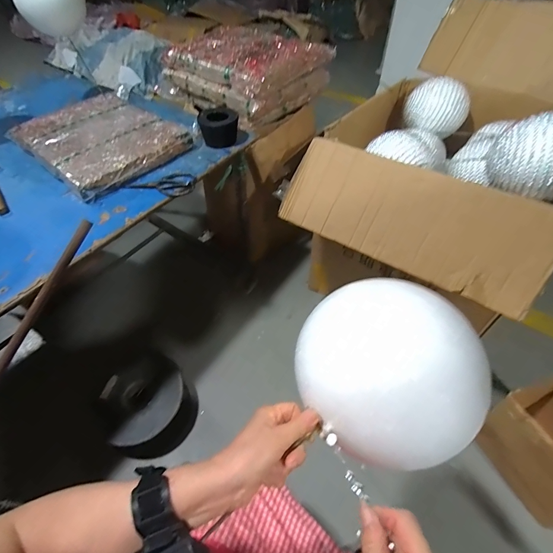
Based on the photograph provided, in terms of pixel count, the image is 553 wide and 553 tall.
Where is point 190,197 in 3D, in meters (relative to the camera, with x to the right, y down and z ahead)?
(-0.483, -0.444, 1.798)

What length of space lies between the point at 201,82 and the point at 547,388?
1.55m

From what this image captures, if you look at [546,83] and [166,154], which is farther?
[546,83]

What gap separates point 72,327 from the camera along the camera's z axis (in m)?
1.54

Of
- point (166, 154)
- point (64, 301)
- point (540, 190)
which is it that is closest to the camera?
point (540, 190)

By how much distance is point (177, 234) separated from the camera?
1.69 m

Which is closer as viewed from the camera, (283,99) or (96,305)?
(283,99)

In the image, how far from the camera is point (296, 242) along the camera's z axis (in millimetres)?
1625

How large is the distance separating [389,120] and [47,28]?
50.18 inches

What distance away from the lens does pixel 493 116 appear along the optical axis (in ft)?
3.99

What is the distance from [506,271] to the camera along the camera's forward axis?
2.561 feet

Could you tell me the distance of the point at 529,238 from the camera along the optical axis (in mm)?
764

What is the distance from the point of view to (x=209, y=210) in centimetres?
163.3

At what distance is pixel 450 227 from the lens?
830mm

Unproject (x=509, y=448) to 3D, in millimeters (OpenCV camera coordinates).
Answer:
(631, 465, 992)

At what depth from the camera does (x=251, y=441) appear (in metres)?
0.34

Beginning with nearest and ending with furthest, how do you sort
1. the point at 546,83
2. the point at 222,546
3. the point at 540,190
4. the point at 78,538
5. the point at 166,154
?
the point at 78,538 → the point at 222,546 → the point at 540,190 → the point at 166,154 → the point at 546,83

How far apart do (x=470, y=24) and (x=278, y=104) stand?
2.373 feet

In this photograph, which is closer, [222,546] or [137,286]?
[222,546]

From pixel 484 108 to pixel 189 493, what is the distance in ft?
4.82

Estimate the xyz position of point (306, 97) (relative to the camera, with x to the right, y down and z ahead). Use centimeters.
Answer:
(10.7, -66.8, 121.7)

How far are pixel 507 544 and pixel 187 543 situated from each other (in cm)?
104.7

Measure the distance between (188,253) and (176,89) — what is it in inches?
28.49
